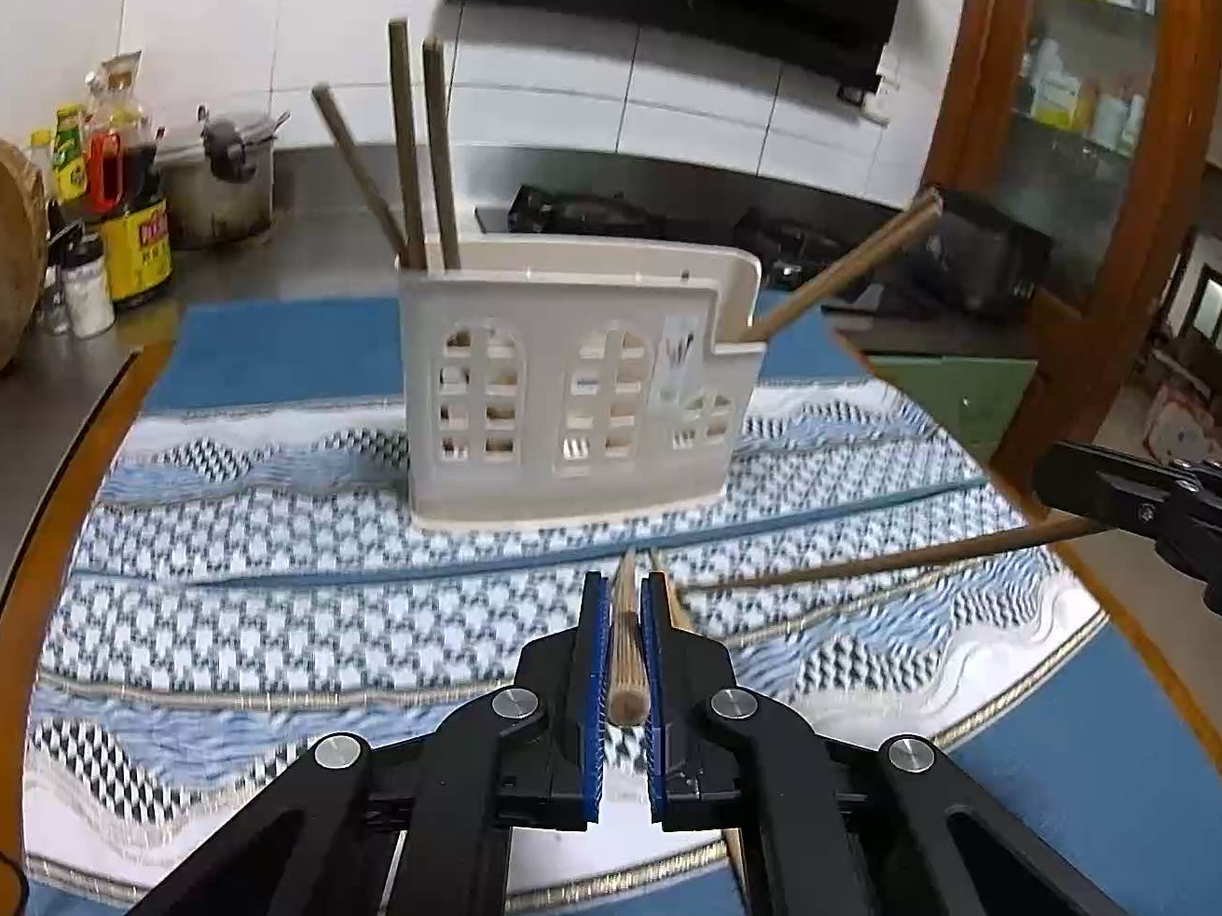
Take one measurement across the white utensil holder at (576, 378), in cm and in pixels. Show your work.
Physical span: about 15.5 cm
Edge pixels: (576, 238), (593, 520)
Span in pixels = sqrt((593 - 576)^2 + (520 - 238)^2) = 283 px
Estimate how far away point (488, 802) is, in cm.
6.0
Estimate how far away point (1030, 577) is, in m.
0.346
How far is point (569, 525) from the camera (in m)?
0.318
